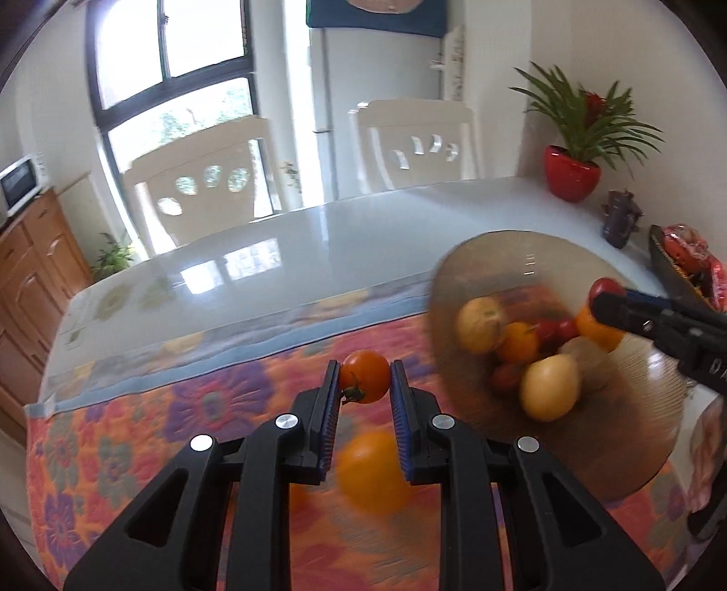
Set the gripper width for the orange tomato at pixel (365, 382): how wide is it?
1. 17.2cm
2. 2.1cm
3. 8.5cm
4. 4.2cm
2
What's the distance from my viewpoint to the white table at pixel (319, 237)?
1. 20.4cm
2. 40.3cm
2
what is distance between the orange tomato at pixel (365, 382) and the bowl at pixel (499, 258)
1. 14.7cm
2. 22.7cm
2
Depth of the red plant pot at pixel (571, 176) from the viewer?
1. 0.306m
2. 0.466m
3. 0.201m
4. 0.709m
2
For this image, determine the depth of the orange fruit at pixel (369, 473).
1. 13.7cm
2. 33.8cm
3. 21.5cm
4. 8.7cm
1
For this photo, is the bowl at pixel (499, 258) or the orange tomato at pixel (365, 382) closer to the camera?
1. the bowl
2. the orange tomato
2
